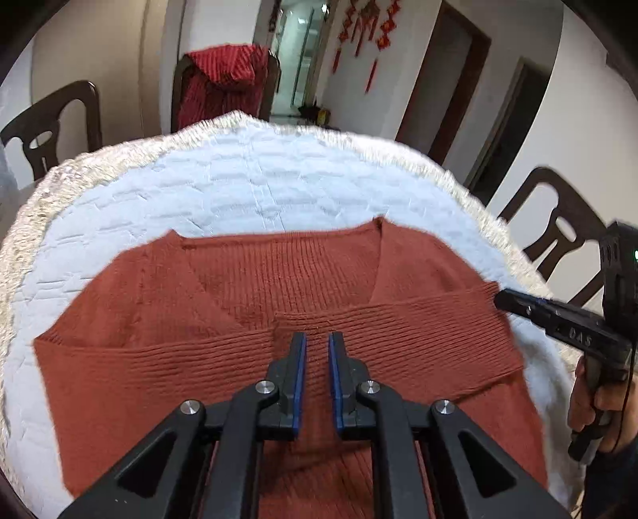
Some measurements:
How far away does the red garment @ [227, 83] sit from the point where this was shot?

Around 57.0cm.

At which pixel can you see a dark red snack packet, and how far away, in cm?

I can't see the dark red snack packet here.

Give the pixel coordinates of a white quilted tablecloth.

[239, 187]

